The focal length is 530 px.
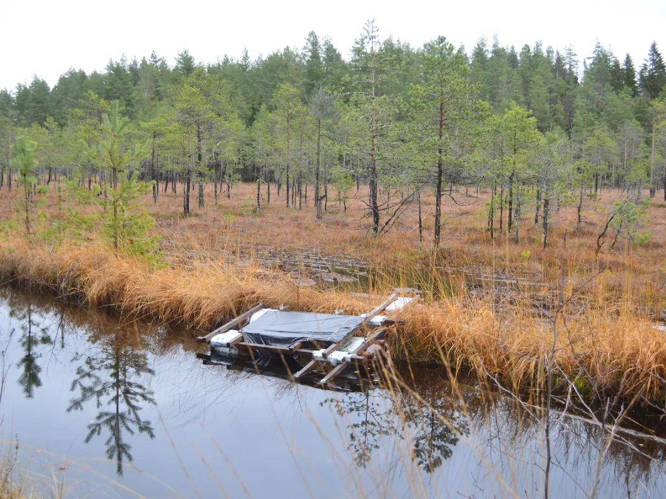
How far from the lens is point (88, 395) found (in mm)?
6009

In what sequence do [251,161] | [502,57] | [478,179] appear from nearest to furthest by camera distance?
[478,179] → [251,161] → [502,57]

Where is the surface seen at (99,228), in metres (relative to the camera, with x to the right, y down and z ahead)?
(-4.60, -0.41, 10.28)

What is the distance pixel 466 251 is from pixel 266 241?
6.69 meters

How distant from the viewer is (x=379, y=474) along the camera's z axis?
12.1ft

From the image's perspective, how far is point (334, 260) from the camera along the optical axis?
14.8m

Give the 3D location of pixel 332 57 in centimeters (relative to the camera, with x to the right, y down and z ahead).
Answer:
(-12, -2128, 5810)

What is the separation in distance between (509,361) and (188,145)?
25.4 metres

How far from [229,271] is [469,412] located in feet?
16.2

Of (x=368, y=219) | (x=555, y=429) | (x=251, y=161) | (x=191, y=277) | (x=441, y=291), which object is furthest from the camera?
(x=251, y=161)

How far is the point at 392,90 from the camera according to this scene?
166 feet

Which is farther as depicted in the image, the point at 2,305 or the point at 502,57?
the point at 502,57

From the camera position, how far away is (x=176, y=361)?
23.1ft

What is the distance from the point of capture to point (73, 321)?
8777mm

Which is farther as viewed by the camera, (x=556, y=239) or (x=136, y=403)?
(x=556, y=239)

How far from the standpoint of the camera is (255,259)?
1138 centimetres

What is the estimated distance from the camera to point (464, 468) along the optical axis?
179 inches

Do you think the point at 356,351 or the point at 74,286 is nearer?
the point at 356,351

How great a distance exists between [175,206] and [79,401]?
92.3 ft

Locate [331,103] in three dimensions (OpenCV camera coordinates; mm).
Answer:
(-92, -8022, 28847)

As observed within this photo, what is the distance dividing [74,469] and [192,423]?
1.22 metres

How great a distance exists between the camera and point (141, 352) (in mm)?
7383

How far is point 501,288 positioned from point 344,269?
4.26m
